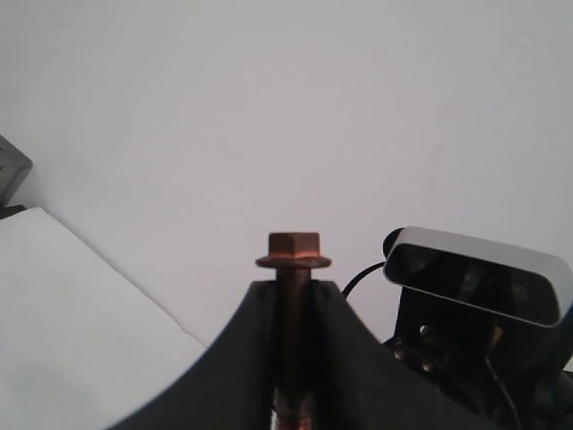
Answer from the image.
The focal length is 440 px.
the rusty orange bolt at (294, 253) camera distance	10.9 centimetres
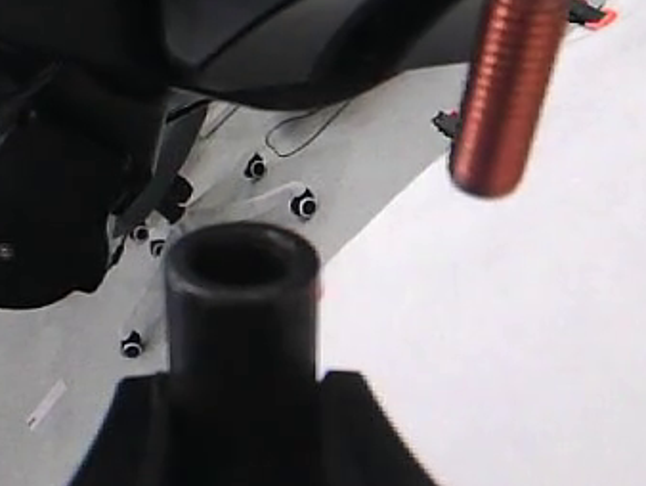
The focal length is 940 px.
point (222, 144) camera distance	296.2 centimetres
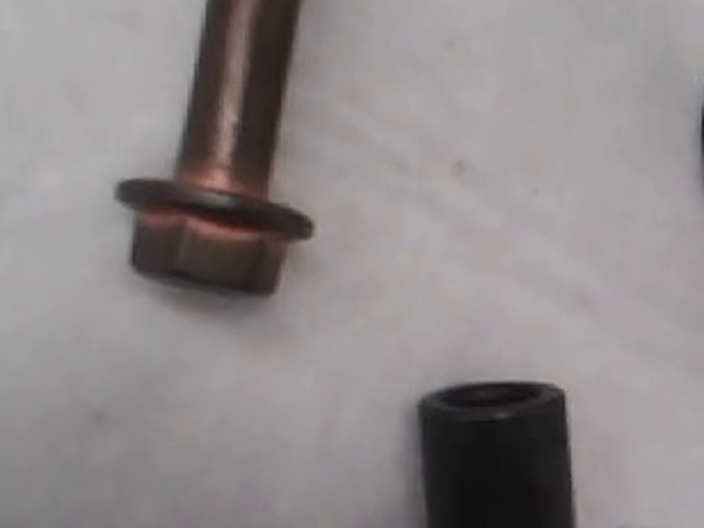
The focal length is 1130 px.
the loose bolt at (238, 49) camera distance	12.9 centimetres
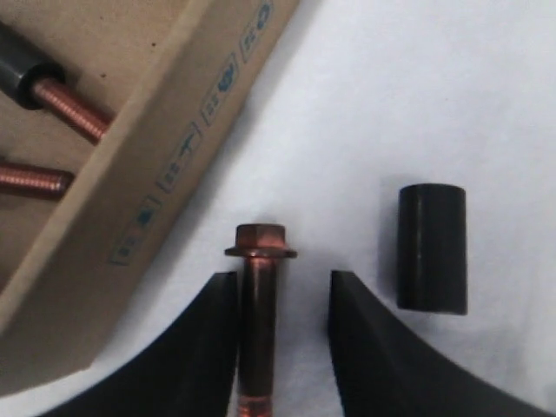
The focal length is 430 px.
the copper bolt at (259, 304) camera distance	11.4 centimetres
